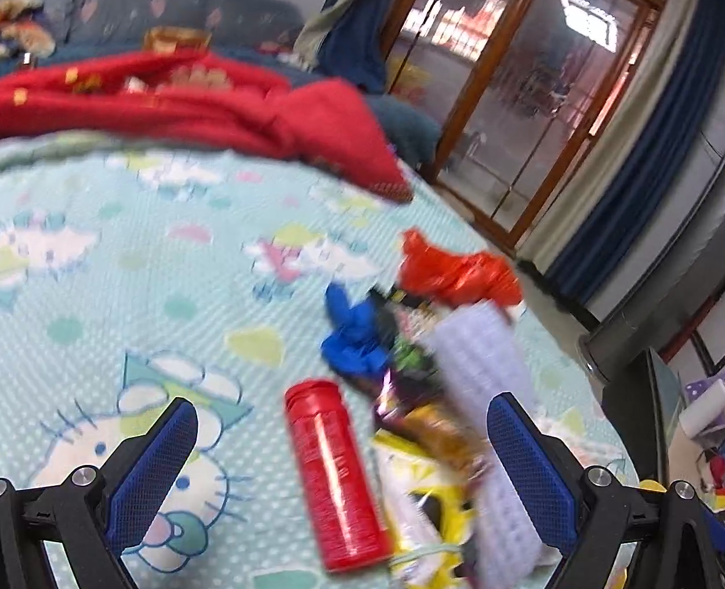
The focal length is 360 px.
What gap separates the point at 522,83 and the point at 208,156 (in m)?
2.376

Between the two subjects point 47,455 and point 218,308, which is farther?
point 218,308

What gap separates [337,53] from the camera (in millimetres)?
1997

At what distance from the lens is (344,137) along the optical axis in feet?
1.385

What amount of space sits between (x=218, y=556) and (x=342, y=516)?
0.190 ft

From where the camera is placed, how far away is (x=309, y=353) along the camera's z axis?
0.221m

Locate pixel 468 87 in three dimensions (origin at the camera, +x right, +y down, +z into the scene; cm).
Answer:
(74.2, -140.1, 206.1)

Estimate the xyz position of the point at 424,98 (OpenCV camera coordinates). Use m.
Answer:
(0.471, -1.436, 2.313)

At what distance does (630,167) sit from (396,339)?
1999 millimetres

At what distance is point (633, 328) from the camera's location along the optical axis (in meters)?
1.430

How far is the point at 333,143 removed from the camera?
42.1 cm

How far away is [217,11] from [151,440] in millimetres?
2828

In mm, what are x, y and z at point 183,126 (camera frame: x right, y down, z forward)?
(-199, -194, 337)

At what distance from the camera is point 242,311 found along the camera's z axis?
22.3 cm

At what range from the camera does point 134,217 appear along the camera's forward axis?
0.242 m

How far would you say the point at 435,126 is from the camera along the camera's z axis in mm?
2100

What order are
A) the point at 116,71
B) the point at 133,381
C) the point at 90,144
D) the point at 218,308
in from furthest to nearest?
the point at 116,71 > the point at 90,144 > the point at 218,308 > the point at 133,381

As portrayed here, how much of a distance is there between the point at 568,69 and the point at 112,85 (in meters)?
2.491

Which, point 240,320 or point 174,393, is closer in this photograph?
point 174,393

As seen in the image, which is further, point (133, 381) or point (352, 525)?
point (133, 381)

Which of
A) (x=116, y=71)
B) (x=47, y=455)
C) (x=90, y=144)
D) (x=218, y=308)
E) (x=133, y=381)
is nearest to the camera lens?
(x=47, y=455)

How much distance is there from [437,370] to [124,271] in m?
0.206

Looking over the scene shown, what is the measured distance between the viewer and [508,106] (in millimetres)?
2039
